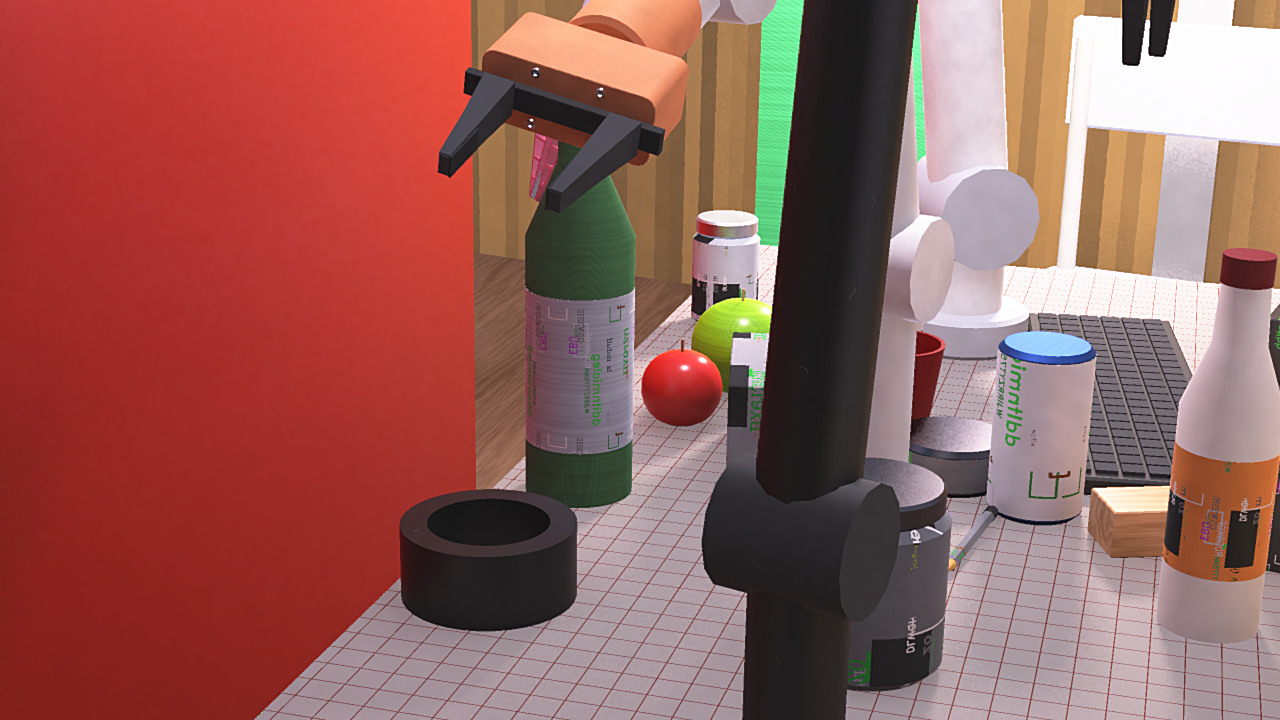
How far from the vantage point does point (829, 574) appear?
0.725m

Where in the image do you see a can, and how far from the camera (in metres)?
(1040,427), 1.251 metres

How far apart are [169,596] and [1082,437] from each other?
763 mm

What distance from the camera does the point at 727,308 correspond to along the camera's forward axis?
1512 millimetres

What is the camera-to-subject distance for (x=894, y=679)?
1.031 meters

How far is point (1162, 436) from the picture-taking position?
141.1 cm

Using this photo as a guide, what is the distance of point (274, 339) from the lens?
5.524ft

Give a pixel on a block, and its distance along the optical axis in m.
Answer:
[1129,520], 1.215 m

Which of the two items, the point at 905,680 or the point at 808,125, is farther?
the point at 905,680

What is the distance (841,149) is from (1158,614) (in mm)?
538

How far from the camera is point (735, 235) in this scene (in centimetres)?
168.9

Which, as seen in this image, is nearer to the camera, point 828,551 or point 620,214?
point 828,551

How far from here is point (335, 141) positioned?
1.765 m

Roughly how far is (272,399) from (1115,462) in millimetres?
764

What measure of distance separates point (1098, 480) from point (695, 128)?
10.436 feet

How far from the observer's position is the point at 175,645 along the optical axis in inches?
61.60

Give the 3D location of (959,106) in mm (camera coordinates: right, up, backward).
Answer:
(274, 217, -1590)

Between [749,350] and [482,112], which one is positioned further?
[749,350]

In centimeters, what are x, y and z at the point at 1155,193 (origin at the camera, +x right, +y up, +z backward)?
(110.5, 35.7, -397.4)
